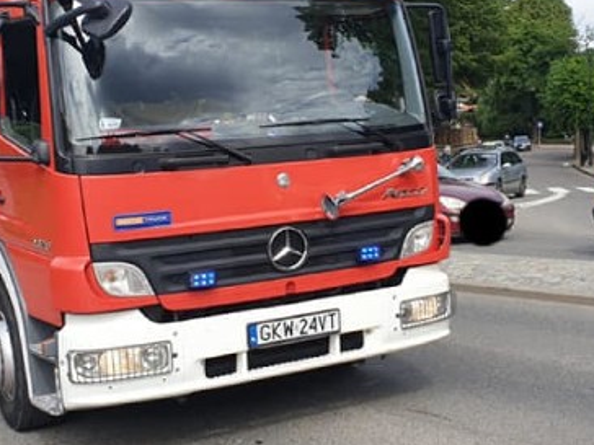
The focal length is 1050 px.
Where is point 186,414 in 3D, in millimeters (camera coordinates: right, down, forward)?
(-689, 1214, 6694)

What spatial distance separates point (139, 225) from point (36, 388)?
50.1 inches

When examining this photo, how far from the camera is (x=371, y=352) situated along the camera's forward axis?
6.18 metres

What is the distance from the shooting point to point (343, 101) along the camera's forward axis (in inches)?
241

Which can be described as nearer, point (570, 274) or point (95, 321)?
point (95, 321)

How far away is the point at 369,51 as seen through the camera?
6.34 meters

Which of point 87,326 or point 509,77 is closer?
point 87,326

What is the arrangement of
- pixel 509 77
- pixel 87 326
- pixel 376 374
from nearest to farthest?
pixel 87 326 < pixel 376 374 < pixel 509 77

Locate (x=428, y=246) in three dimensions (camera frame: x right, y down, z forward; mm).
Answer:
(813, 151, 6441)

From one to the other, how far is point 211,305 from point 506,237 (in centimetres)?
1272

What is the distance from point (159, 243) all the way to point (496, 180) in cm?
2163

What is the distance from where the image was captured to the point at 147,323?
5.52 m

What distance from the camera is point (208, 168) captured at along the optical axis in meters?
5.59

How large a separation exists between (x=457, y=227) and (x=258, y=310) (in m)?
11.0

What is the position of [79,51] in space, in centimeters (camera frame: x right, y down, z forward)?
(-112, -89, 551)

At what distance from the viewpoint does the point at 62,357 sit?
17.9ft

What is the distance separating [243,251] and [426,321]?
4.38 feet

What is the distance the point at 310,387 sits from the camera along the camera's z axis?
7.16m

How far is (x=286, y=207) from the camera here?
580 cm

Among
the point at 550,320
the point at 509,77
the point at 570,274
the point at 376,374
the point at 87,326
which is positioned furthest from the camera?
the point at 509,77

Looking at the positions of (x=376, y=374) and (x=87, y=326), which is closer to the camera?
(x=87, y=326)

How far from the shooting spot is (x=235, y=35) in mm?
5913

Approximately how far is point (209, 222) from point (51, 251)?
827 millimetres
